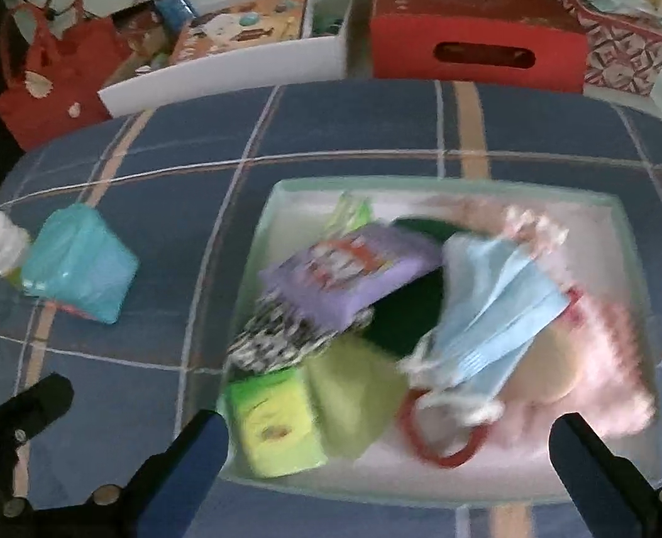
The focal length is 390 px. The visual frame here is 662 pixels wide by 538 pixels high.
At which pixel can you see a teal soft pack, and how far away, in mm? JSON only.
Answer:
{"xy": [77, 266], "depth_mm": 259}

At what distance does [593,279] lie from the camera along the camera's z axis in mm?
250

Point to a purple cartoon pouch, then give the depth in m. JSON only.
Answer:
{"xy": [347, 266], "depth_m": 0.198}

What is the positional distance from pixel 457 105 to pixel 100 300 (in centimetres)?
40.4

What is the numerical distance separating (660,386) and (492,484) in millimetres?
134

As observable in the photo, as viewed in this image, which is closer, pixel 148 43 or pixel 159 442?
pixel 159 442

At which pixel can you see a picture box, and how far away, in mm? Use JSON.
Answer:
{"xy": [228, 58], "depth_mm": 470}

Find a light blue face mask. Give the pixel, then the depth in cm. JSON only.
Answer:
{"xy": [495, 310], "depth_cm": 17.7}

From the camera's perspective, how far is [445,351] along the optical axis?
0.595 ft

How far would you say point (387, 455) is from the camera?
0.220m

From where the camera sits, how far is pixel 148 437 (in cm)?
25.2

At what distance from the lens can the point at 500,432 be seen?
0.195 meters

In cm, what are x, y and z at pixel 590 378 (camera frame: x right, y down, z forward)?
(15.2, 6.3, 18.4)

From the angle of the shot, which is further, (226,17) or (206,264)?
(226,17)

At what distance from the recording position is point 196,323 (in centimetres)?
29.4

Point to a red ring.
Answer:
[442,445]

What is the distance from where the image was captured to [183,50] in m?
0.546

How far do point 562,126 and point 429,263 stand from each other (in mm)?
276

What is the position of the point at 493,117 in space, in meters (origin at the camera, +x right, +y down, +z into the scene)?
(0.169, -0.167, 0.367)

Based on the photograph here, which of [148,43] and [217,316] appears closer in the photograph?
[217,316]

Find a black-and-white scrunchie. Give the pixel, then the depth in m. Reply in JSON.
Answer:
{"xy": [278, 338], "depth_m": 0.219}

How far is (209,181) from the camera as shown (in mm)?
377

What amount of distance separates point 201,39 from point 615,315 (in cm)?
68.0
